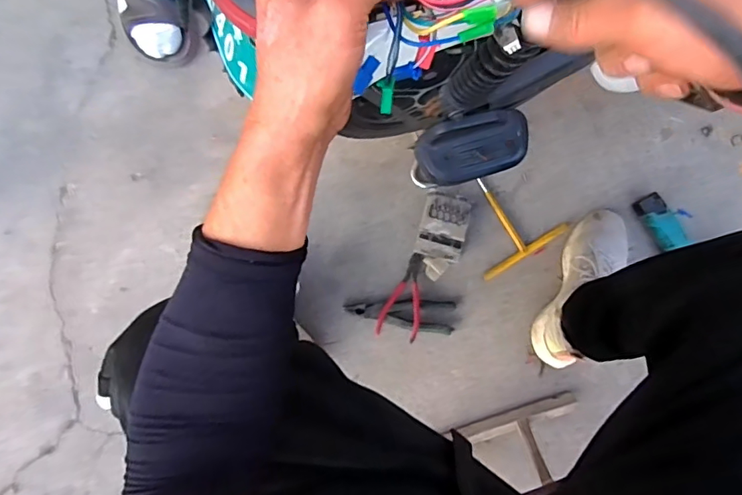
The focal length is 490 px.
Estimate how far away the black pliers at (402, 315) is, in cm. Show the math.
Edge pixels: (343, 306), (458, 318)
Actual span across the line of sight ≈ 19.7 cm
Apparent span = sqrt((458 - 343)^2 + (318 - 306)^2) = 116 px
Distance from the camera = focal length * actual span / apparent span = 490 * 19.7 / 116 = 83.2 cm
